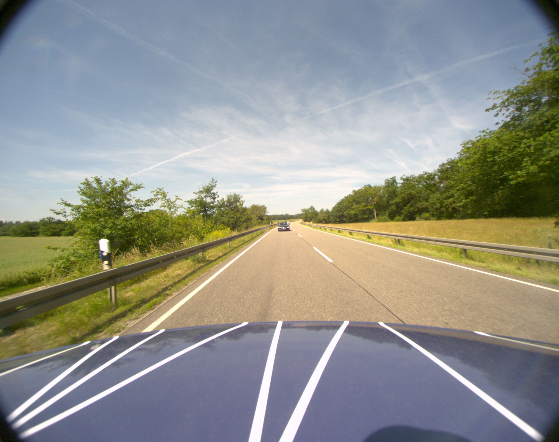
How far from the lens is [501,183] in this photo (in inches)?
365

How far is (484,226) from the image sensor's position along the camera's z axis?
3035 centimetres

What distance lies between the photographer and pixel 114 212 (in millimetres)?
10391

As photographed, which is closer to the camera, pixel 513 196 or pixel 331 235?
pixel 513 196

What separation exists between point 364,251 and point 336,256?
6.89ft

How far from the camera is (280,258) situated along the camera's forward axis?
8.95m

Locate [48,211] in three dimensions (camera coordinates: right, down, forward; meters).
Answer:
(-10.35, -0.50, 8.77)

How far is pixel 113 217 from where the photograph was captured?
10065mm

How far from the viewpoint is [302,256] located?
928cm

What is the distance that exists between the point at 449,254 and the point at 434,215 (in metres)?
77.7

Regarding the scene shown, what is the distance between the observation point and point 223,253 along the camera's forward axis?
10319mm

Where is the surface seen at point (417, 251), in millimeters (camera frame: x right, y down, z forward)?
(7049, 1470, 10096)

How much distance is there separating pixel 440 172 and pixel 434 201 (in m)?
17.1

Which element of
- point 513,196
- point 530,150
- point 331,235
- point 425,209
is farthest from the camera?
point 425,209

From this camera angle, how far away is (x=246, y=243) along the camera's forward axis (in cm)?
1517

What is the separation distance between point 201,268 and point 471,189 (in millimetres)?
12900

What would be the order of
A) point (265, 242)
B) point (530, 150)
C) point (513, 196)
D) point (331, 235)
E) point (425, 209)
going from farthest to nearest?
1. point (425, 209)
2. point (331, 235)
3. point (265, 242)
4. point (513, 196)
5. point (530, 150)

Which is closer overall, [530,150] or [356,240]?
[530,150]

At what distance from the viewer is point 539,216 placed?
41670 millimetres

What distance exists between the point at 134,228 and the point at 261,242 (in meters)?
8.43

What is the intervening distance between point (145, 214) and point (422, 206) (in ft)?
306

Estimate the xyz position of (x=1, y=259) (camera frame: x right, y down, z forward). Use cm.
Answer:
(-2925, 380, 2057)

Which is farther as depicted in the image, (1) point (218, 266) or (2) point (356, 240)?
(2) point (356, 240)
